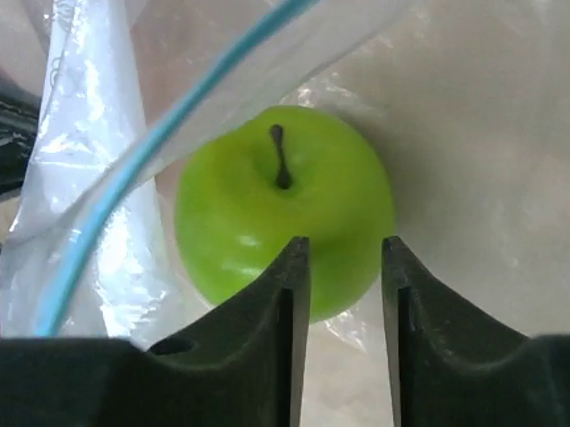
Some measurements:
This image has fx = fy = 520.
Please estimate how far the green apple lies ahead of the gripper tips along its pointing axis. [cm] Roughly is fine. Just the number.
3
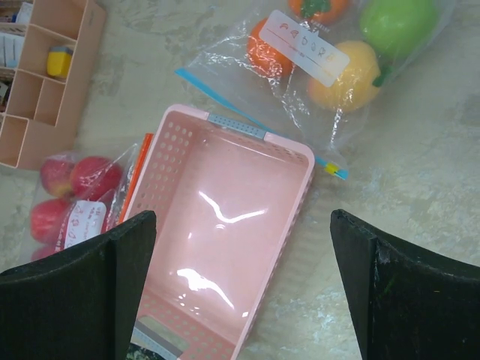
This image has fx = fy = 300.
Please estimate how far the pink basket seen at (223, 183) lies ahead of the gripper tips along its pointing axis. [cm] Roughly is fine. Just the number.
20
